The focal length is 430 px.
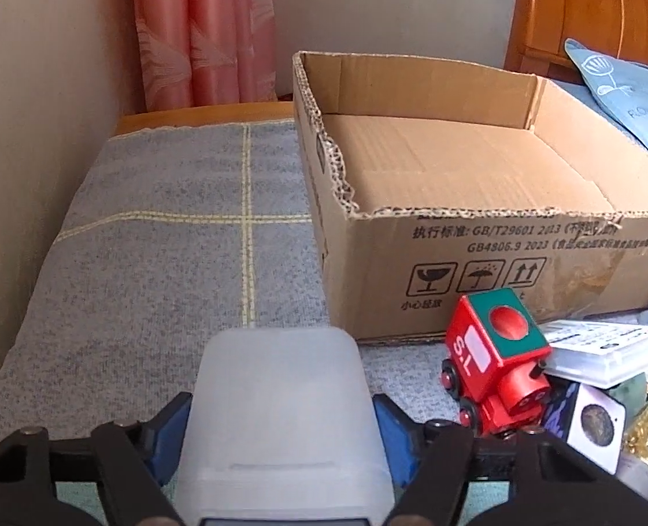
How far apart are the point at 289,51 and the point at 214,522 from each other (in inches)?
48.23

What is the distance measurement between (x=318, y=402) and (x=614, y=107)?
3.800 feet

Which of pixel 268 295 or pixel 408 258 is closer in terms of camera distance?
pixel 408 258

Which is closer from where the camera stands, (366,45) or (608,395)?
(608,395)

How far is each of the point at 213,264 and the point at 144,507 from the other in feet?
0.607

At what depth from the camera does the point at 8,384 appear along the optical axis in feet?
0.534

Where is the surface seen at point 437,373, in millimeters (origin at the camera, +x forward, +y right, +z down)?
(197, 55, 52)

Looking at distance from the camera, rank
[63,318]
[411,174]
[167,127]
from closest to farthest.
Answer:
1. [63,318]
2. [411,174]
3. [167,127]

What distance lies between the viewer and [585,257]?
18.4 cm

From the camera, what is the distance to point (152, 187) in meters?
0.284

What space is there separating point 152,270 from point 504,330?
0.182m

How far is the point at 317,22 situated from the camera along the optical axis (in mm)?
1058

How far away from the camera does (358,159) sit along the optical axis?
0.306m

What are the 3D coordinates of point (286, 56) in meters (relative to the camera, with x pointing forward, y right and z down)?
(1.115, -0.094, -0.584)

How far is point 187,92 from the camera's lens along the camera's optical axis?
0.499 m

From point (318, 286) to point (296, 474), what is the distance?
0.456 feet

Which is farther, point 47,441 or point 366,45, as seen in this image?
point 366,45

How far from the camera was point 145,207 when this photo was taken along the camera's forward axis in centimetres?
26.7

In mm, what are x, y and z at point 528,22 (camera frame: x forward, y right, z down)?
(949, 568, -664)

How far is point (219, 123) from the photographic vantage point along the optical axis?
1.225 ft

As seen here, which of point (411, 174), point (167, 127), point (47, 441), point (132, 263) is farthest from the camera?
point (167, 127)

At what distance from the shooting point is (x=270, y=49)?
86.1 cm

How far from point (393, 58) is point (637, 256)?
0.837 feet
